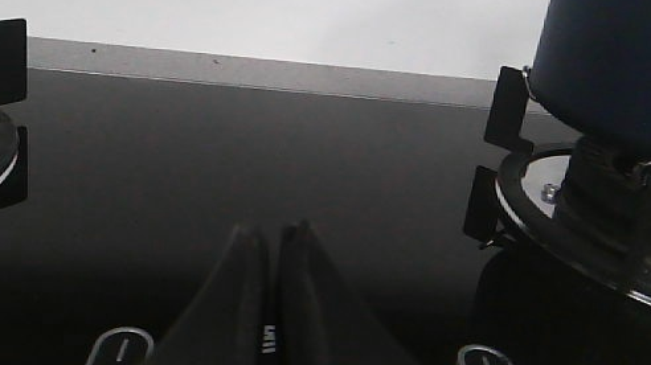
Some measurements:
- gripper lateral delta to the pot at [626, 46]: 149 millimetres right
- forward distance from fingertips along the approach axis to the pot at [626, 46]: 165 millimetres
